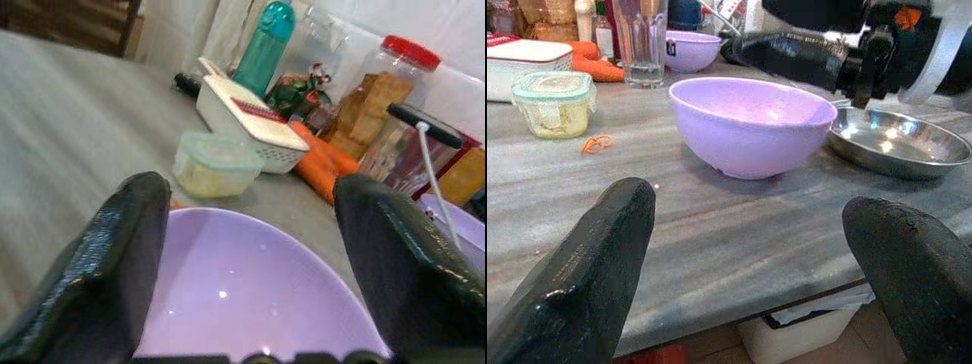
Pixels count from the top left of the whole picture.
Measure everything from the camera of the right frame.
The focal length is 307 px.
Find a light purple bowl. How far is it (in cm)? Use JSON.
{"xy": [747, 125], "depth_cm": 21.3}
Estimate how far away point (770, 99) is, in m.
0.324
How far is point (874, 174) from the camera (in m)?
0.301
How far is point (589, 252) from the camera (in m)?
0.061
